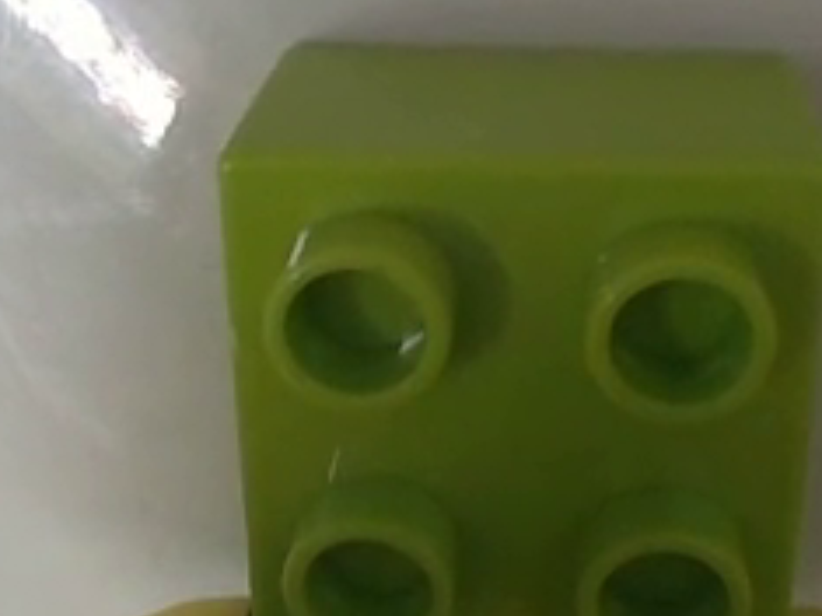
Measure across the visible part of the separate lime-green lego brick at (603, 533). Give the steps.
Actual size: about 3.1 cm
Edge pixels: (250, 533), (795, 533)
Size in the image = 795 - 250 = 545 px
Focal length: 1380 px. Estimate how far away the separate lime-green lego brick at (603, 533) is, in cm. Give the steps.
Distance from the camera = focal length * actual size / size in the image = 1380 * 3.1 / 545 = 7.8 cm
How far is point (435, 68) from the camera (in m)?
0.083
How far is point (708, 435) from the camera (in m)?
0.075
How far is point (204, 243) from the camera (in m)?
0.093
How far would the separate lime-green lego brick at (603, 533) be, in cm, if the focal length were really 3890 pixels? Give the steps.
Distance from the camera = focal length * actual size / size in the image = 3890 * 3.1 / 545 = 22.1 cm
